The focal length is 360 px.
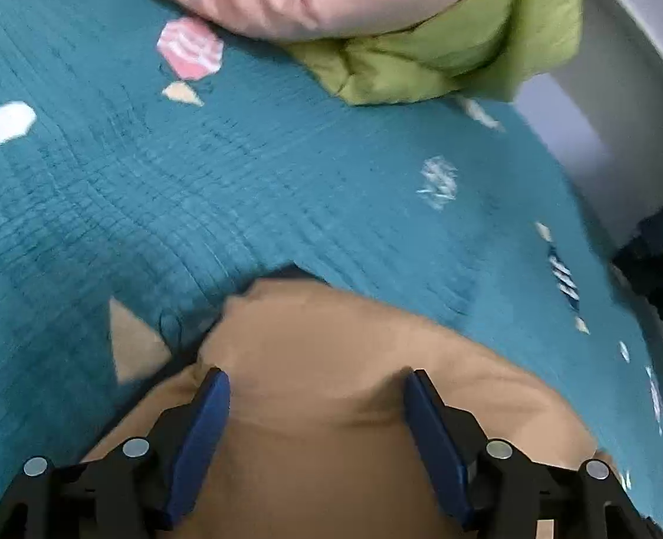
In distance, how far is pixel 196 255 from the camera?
0.19 meters

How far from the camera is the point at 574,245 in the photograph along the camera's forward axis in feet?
1.76

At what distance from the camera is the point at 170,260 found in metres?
0.18

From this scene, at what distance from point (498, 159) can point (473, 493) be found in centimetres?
53.7

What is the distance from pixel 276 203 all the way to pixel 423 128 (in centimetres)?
25.5

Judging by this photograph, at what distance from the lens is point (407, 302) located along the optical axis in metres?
0.26

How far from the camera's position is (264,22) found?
0.26 m

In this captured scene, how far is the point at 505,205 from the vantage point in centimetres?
42.7

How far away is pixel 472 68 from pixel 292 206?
35.8cm

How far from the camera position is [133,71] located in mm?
220

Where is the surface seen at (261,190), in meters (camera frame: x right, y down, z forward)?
(-0.045, -0.052, 0.232)

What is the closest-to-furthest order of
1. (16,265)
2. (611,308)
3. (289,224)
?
(16,265) → (289,224) → (611,308)

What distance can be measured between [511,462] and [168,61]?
330mm

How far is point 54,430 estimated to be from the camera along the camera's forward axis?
4.32 inches

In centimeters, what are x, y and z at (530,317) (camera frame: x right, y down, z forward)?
(21.2, 4.9, 34.2)

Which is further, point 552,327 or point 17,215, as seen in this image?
point 552,327

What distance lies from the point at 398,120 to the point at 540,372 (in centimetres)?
30.7

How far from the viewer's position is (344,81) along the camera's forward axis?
1.100 feet

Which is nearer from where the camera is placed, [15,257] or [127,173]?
[15,257]

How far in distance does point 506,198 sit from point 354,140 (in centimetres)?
25.0

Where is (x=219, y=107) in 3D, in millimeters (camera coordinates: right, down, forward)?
(-84, -125, 249)

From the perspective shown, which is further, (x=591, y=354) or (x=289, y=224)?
(x=591, y=354)

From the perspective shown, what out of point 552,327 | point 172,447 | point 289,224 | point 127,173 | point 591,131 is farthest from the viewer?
point 591,131
